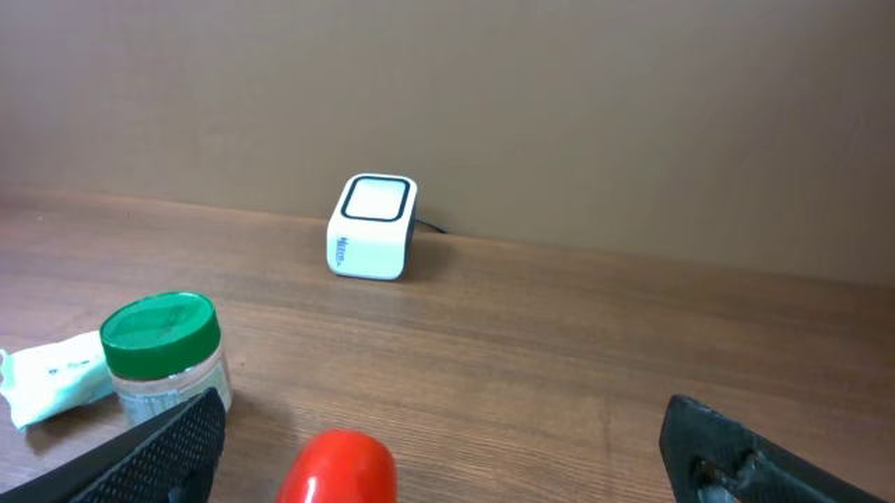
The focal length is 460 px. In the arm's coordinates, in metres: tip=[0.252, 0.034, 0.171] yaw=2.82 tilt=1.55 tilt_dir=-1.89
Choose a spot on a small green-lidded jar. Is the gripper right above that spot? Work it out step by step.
Small green-lidded jar: at (160, 334)
Where the gripper would land: below the image
Error right in the image ≈ -0.168 m
Error up in the image ≈ 0.153 m
Image right, in the arm's axes = (cos(yaw), sin(yaw)) = (cos(2.82), sin(2.82)) = (-0.949, 0.316)
Image up, in the arm's axes = (-sin(yaw), cos(yaw)) = (-0.316, -0.949)
Move = error right × image right + error up × image up = -0.168 × (-0.949, 0.316) + 0.153 × (-0.316, -0.949) = (0.111, -0.198) m
Goal = tip + move = (0.252, 0.034) + (0.111, -0.198) = (0.363, -0.164) m
Distance to move = √(0.111² + (-0.198)²) = 0.227 m
Lined up (within 0.02 m)? 0.227 ≥ 0.02, so no
